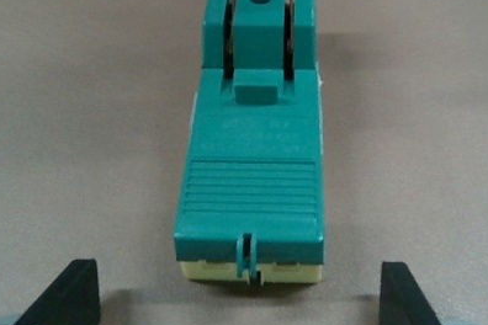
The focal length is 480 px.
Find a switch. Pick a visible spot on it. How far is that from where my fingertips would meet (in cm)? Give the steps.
Where the fingertips would meet: at (238, 290), depth ≈ 16.4 cm
Switch: at (254, 155), depth ≈ 15.1 cm
Ahead = object depth − fingertip depth = 15.1 − 16.4 = -1.3 cm
Right of the fingertips ≈ 0.6 cm
Down from the fingertips ≈ -4.8 cm
Total distance = √(ahead² + right² + down²) = √((-1.3)² + 0.6² + (-4.8)²) = 5.0 cm
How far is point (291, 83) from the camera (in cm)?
17.2
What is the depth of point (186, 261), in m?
0.14
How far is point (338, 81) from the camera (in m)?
0.21
